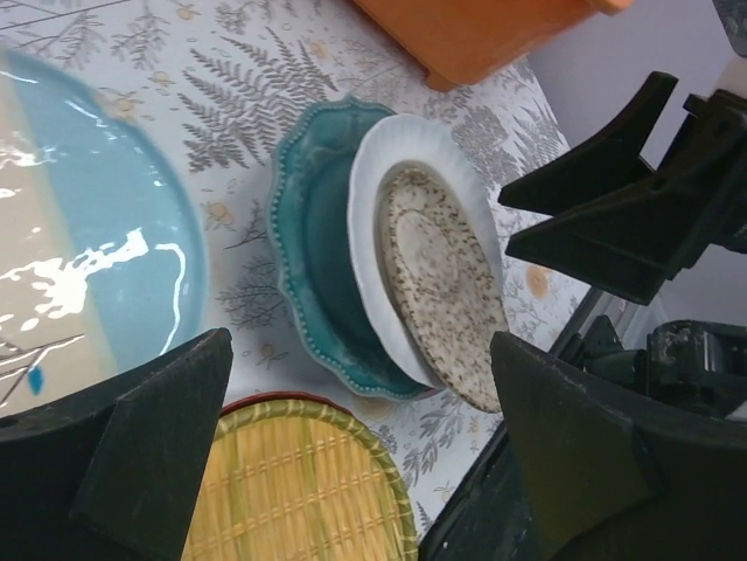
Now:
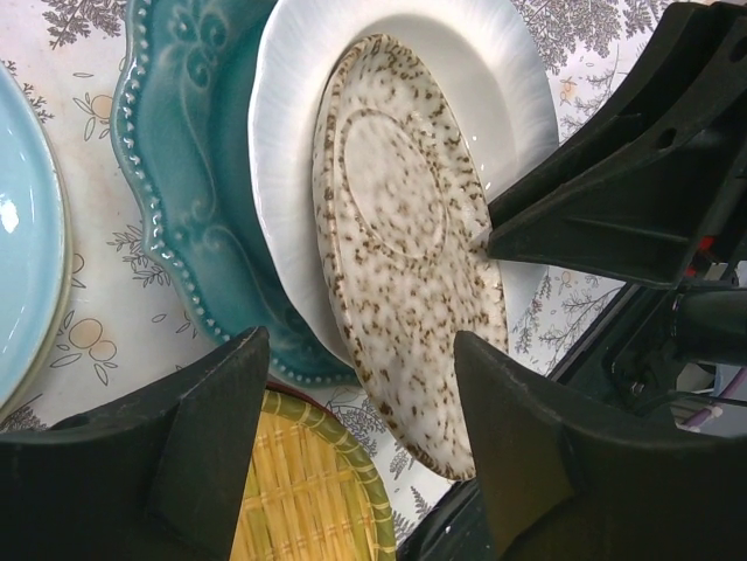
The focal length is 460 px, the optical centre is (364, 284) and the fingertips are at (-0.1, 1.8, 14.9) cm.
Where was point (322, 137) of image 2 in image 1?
[386, 225]
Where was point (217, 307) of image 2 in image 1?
[313, 332]
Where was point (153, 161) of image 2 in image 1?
[285, 237]
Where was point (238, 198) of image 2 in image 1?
[315, 266]
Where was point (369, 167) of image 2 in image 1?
[410, 244]
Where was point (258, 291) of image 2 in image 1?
[329, 325]
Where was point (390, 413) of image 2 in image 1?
[449, 378]
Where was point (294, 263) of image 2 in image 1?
[376, 303]
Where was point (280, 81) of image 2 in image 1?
[360, 195]
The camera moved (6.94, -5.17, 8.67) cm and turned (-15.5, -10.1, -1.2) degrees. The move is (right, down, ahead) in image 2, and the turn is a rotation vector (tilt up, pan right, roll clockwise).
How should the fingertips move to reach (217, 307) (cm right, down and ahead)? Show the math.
Match in image 1: (313, 332)
Lens distortion: small
Without the rotation = (313, 332) rotated by (15.5, 10.1, 1.2) degrees = (395, 206)
Disparity in x = 395 − 217 = 178 px
Pixels from centre = 395 − 364 = 31 px
Depth = (focal length × move right − pixels from centre × move ahead) / disparity = (460 × 6.94 − 31 × 8.67) / 178 = (3192.4 − 268.77) / 178 = 2923.63 / 178 = 16.4 cm
Right of the camera = (x − centre x) × depth / focal length = (217 − 364) × 16.4 / 460 = -5.2 cm
Down from the camera = (y − centre y) × depth / focal length = (307 − 284) × 16.4 / 460 = 0.8 cm
From the fingertips = (right, down, depth) − fingertips = (-5.2, 0.8, 16.4) − (-0.1, 1.8, 14.9) = (-5.1, -1.0, 1.5) cm
Between the fingers? no
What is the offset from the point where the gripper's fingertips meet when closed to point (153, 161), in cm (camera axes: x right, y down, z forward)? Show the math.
Match in image 1: (285, 237)
Lens distortion: small
Without the rotation = (285, 237) rotated by (15.5, 10.1, 1.2) degrees = (367, 105)
Disparity in x = 367 − 153 = 214 px
Pixels from centre = 367 − 364 = 3 px
Depth = (focal length × move right − pixels from centre × move ahead) / disparity = (460 × 6.94 − 3 × 8.67) / 214 = (3192.4 − 26.01) / 214 = 3166.39 / 214 = 14.8 cm
Right of the camera = (x − centre x) × depth / focal length = (153 − 364) × 14.8 / 460 = -6.8 cm
Down from the camera = (y − centre y) × depth / focal length = (161 − 284) × 14.8 / 460 = -4.0 cm
From the fingertips = (right, down, depth) − fingertips = (-6.8, -4.0, 14.8) − (-0.1, 1.8, 14.9) = (-6.7, -5.8, -0.1) cm
Between the fingers? no
